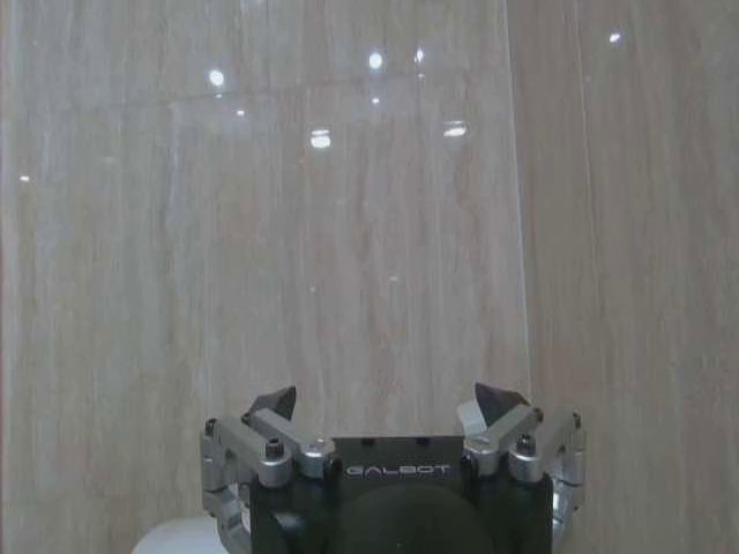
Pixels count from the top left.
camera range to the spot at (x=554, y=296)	58.6cm.
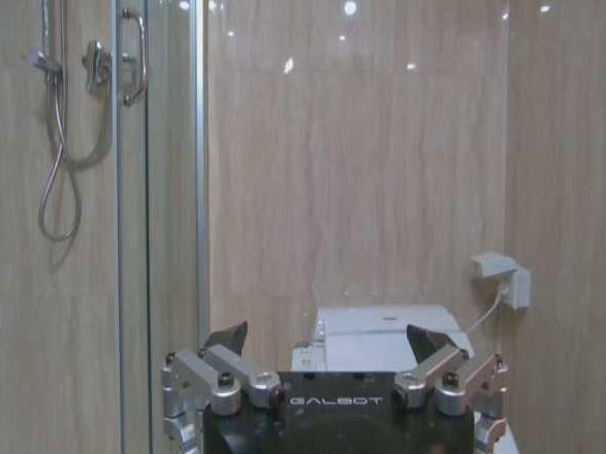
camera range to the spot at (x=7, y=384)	113.2cm.
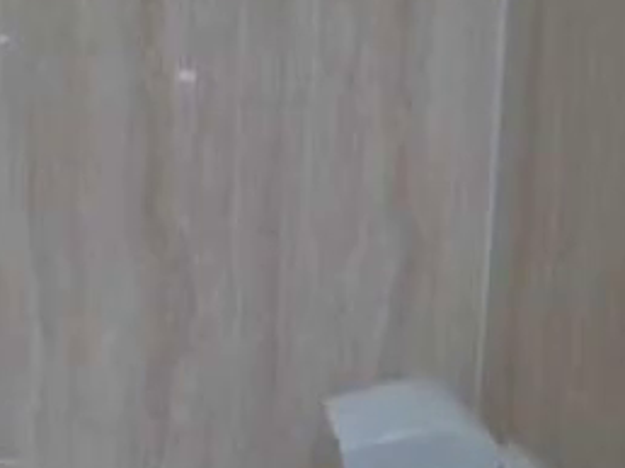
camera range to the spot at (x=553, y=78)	62.7cm.
